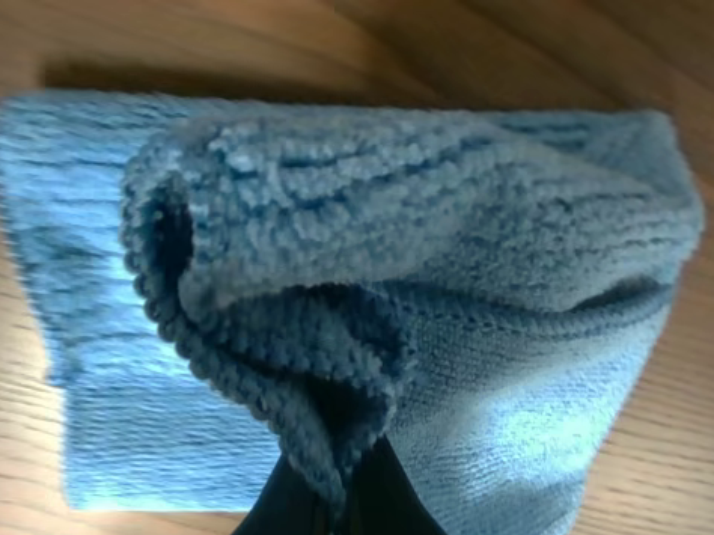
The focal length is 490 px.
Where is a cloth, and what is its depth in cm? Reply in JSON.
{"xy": [490, 228], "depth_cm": 11.3}
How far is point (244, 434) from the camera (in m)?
0.151
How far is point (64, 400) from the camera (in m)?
0.138
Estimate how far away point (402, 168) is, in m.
0.097
